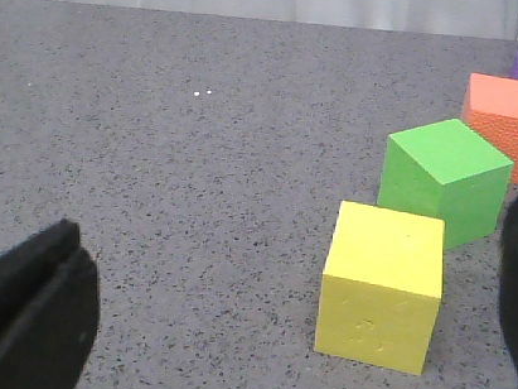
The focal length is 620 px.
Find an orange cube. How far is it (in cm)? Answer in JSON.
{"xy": [507, 111], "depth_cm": 46.0}
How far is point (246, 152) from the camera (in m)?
0.497
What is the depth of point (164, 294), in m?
0.371
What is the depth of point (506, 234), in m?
0.105
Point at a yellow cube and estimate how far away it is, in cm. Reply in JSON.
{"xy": [381, 283], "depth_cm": 30.8}
